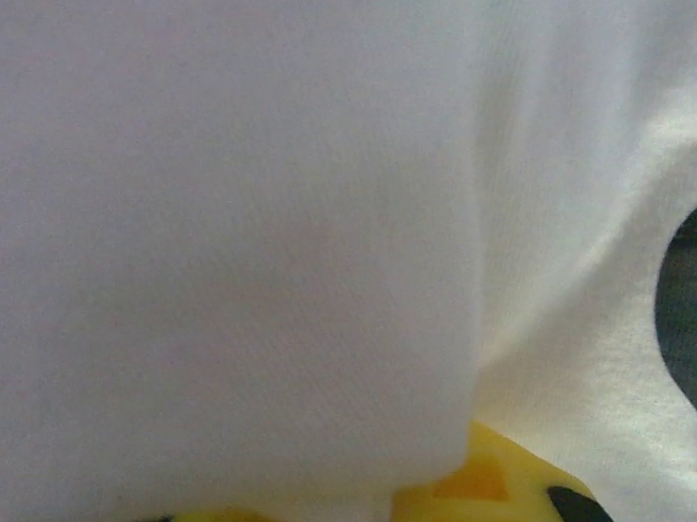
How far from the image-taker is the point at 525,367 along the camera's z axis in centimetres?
11.0

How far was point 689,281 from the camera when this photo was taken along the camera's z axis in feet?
0.365

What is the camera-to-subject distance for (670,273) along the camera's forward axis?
0.111 metres

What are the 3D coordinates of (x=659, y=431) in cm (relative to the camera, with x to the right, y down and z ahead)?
(7.8, 4.2, 11.7)

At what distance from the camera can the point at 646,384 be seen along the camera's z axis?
0.115m

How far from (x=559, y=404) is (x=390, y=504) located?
7.1cm

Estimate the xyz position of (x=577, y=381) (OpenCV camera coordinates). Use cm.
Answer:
(5.5, 2.9, 11.3)

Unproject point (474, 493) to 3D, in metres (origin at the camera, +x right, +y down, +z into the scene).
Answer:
(0.017, 0.032, 0.065)

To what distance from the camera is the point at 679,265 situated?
0.111 meters

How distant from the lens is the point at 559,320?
0.356 feet

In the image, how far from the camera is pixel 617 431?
0.116 meters

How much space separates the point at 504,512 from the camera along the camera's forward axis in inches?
2.26

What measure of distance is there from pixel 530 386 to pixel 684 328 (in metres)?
0.041

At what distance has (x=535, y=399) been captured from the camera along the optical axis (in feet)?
0.369

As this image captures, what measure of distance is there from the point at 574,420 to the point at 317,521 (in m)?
0.083
